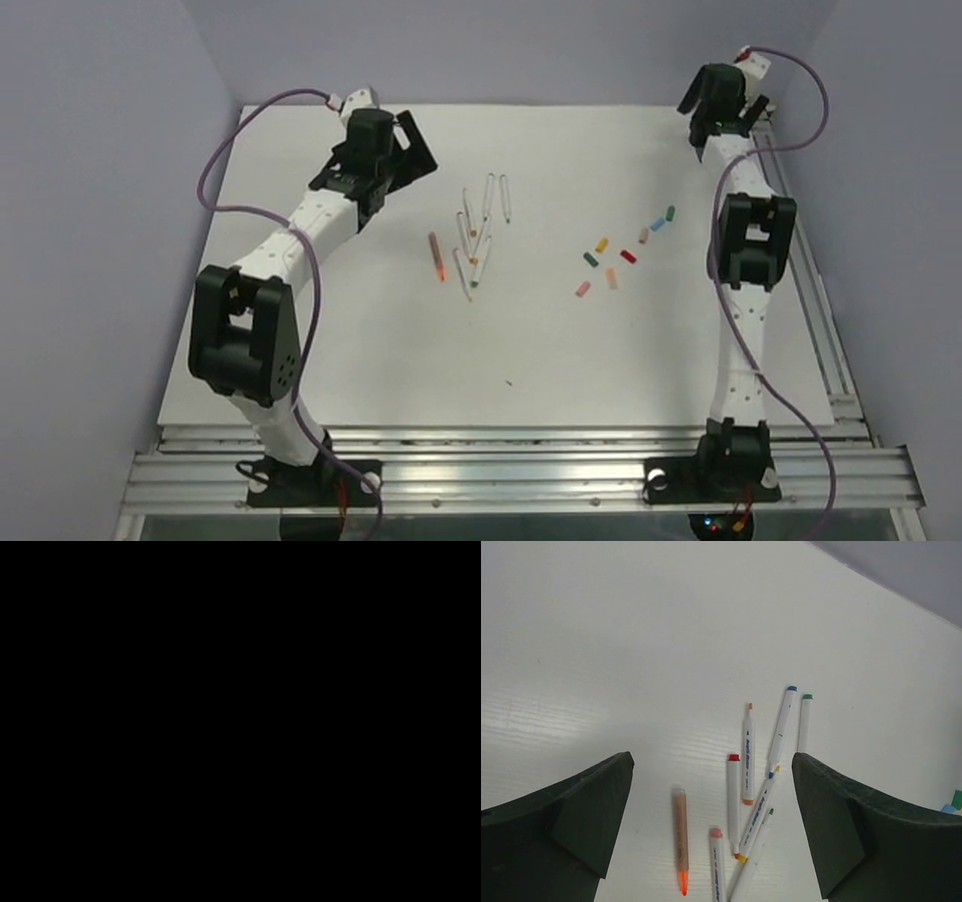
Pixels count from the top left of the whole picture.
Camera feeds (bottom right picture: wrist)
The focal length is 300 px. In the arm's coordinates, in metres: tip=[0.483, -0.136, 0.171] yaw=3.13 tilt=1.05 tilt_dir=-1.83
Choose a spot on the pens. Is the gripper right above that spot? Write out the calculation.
Pens: at (748, 759)
Where the gripper would land: (656, 757)
Gap right in the picture ≈ 0.099 m
Gap up in the picture ≈ -0.003 m
Picture right, in the arm's axes = (cos(yaw), sin(yaw)) = (cos(3.13), sin(3.13)) = (-1.000, 0.012)
Picture up, in the arm's axes = (-sin(yaw), cos(yaw)) = (-0.012, -1.000)
Move = gap right × picture right + gap up × picture up = 0.099 × (-1.000, 0.012) + (-0.003) × (-0.012, -1.000) = (-0.099, 0.004) m
New position = tip + move = (0.483, -0.136) + (-0.099, 0.004) = (0.384, -0.132) m
Length of the move = √((-0.099)² + 0.004²) = 0.099 m
Lined up (within 0.02 m)? 0.099 ≥ 0.02, so no
